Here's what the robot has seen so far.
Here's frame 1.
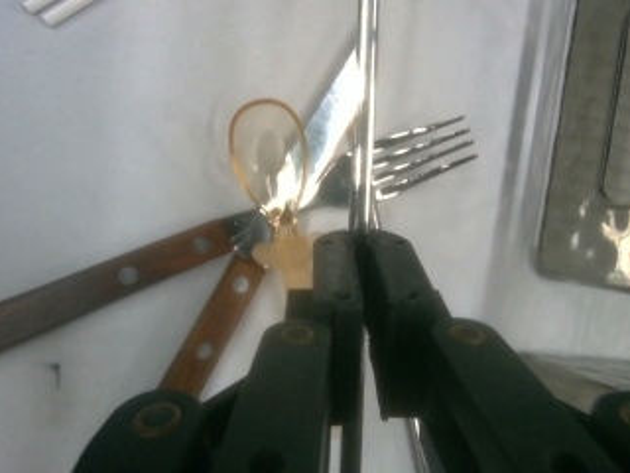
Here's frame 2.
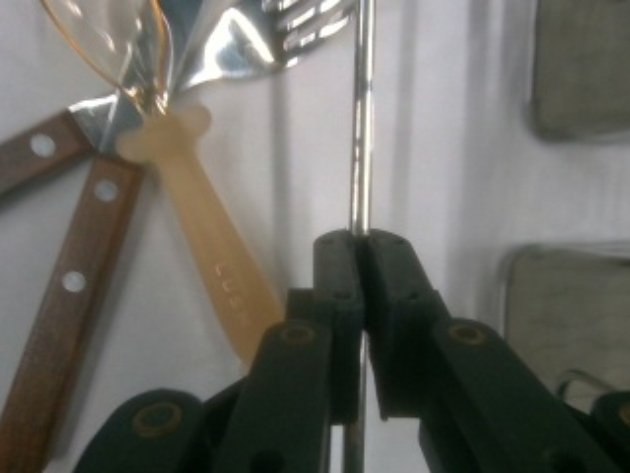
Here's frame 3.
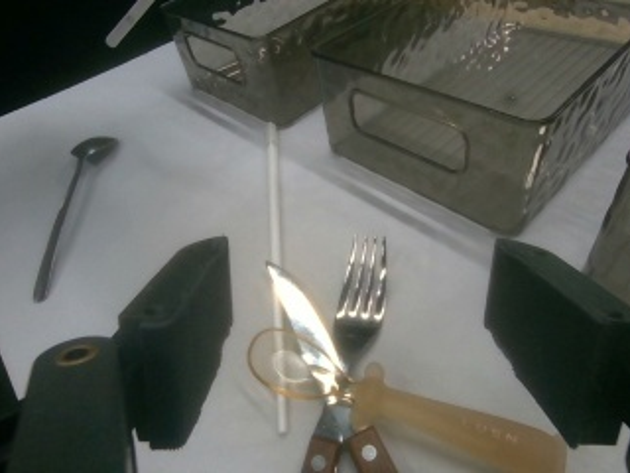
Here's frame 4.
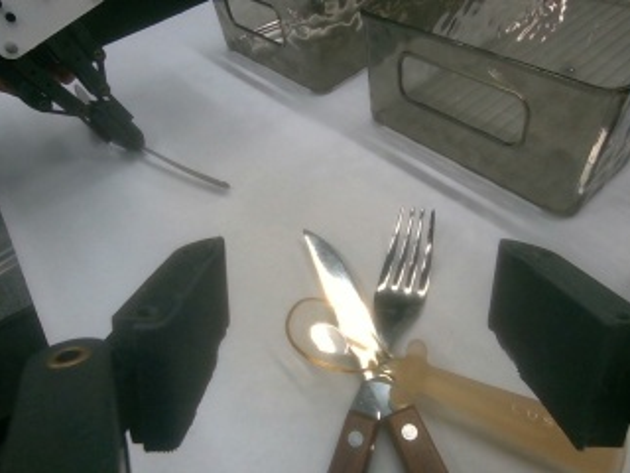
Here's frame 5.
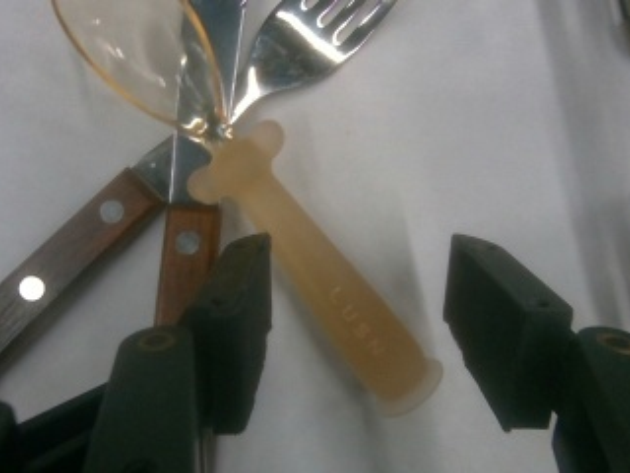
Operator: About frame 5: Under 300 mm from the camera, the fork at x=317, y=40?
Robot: Yes
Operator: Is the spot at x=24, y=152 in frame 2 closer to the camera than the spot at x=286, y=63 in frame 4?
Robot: Yes
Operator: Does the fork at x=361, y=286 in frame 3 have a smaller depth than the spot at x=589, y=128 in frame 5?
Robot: No
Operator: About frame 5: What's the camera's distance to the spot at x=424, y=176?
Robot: 124 mm
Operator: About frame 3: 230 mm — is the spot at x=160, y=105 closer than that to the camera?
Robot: No
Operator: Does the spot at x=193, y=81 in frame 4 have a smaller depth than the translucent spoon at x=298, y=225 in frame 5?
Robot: No
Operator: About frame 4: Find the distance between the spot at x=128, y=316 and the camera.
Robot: 68 mm
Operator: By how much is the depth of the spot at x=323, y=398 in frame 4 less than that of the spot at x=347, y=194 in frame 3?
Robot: 104 mm
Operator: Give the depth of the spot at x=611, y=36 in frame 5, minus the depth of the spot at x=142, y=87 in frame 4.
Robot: -265 mm
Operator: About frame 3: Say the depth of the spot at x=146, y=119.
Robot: 403 mm
